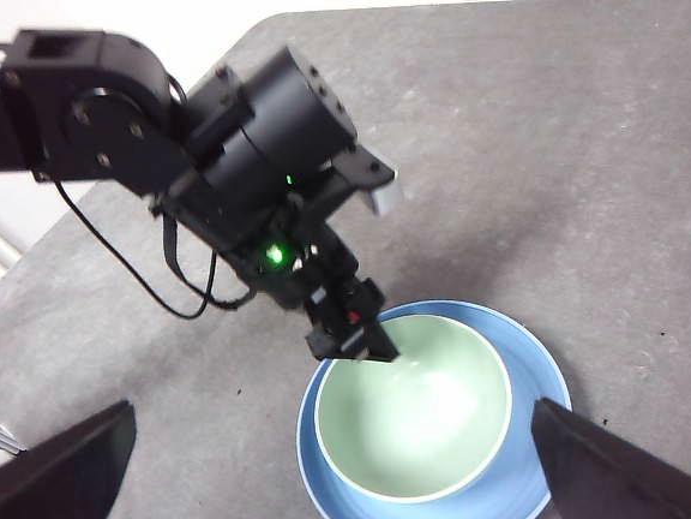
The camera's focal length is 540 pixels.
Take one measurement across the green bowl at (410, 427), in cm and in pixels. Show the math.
Physical size ≈ 13.7 cm
Opposite edges: (337, 473), (495, 349)
Apparent size = √((495 - 337)² + (473 - 349)²) = 201 px
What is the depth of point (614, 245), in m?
0.448
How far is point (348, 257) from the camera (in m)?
0.350
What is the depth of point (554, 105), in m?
0.574
